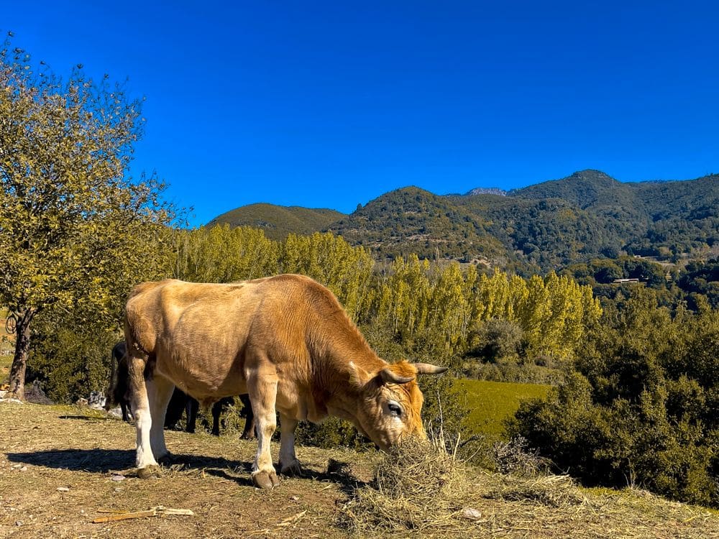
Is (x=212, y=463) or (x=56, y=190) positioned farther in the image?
(x=56, y=190)

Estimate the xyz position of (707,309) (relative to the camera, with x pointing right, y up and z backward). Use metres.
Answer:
(12.38, -1.42, -17.20)

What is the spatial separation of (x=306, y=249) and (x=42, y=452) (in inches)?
2434

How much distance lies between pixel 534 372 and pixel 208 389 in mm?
53050

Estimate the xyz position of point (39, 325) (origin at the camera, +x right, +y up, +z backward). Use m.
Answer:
(-11.61, -2.05, -17.55)

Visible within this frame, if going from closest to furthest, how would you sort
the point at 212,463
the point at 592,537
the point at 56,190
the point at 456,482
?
the point at 592,537 → the point at 456,482 → the point at 212,463 → the point at 56,190

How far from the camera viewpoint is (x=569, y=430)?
1408cm

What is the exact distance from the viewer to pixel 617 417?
13.6 m

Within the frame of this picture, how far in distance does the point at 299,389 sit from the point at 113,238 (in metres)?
11.0

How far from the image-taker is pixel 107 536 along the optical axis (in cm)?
443

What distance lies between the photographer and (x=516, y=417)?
1706cm

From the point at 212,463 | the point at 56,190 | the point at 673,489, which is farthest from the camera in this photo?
the point at 56,190

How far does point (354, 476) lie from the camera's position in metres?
6.20

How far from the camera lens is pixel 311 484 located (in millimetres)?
5875

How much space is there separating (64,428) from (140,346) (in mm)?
3761

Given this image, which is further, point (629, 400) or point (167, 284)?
point (629, 400)

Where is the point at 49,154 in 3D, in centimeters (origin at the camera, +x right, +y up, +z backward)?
(-877, 324, -1368)

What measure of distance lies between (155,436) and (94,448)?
5.24 feet

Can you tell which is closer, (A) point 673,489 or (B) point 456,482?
(B) point 456,482

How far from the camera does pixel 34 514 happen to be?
16.1 ft

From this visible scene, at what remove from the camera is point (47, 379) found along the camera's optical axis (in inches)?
815

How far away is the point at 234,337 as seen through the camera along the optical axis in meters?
6.10

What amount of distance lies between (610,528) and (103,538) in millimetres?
4735
